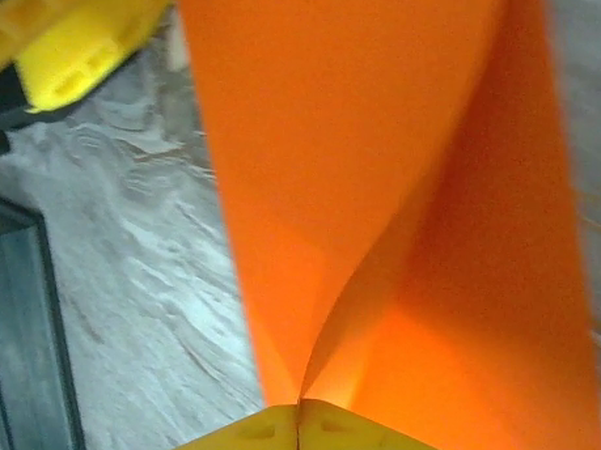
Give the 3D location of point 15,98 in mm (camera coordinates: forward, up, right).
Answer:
(141, 35, -79)

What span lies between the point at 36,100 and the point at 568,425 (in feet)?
0.500

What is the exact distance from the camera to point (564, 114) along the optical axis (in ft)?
0.286

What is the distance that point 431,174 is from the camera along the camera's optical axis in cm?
10.7

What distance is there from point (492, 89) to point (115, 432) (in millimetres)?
260

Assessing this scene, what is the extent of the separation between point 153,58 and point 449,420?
0.453 feet

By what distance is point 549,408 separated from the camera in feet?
0.329

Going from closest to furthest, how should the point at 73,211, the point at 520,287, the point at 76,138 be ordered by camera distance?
the point at 520,287, the point at 76,138, the point at 73,211

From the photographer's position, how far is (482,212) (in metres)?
0.101

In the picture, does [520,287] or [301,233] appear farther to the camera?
[301,233]

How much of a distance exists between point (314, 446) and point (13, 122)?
135 mm

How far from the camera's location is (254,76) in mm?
136

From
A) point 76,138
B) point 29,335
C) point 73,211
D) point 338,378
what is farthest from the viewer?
point 29,335

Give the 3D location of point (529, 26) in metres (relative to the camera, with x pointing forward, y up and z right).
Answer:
(0.088, 0.034, 0.039)

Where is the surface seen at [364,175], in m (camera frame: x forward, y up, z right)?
(0.119, 0.011, 0.015)

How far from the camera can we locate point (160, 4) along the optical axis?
5.82 inches

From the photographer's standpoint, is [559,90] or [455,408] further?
[455,408]

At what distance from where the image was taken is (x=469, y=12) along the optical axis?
94 mm

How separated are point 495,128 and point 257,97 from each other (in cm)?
6.6

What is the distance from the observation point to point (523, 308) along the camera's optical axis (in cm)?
10.0

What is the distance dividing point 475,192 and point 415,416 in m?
0.058

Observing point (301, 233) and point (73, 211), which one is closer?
point (301, 233)

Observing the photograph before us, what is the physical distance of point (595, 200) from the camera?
8.7 centimetres
